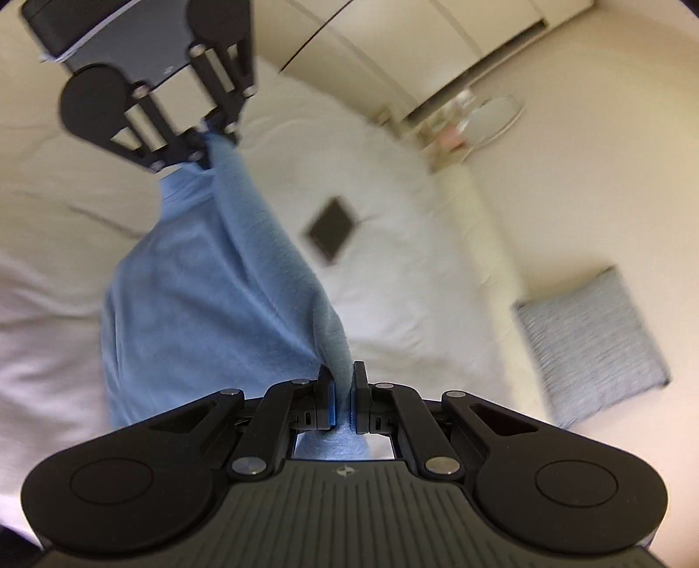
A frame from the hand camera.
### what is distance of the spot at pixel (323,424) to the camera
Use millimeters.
103

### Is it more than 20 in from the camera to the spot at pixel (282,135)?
yes

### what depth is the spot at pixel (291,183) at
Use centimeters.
55.5

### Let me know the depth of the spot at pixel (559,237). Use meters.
0.934

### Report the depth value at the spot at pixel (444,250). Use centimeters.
84.8

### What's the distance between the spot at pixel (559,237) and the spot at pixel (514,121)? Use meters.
0.645

